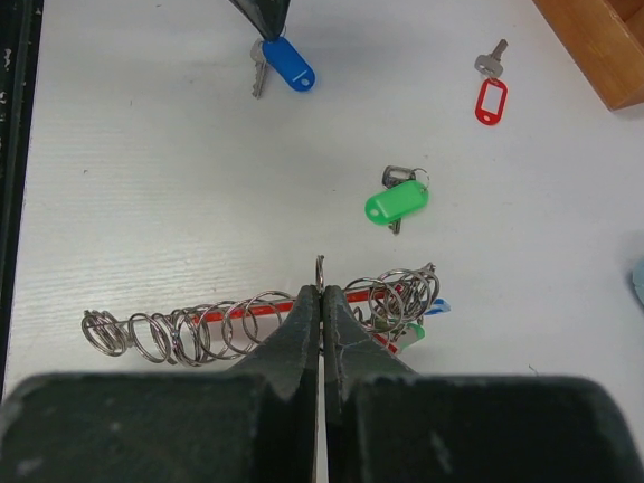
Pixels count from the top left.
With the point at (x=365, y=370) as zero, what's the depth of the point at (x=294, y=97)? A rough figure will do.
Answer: roughly 243 mm
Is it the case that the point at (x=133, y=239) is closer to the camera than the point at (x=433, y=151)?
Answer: yes
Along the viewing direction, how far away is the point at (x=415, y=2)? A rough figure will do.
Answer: roughly 386 mm
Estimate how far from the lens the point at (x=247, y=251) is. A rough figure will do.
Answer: roughly 271 mm
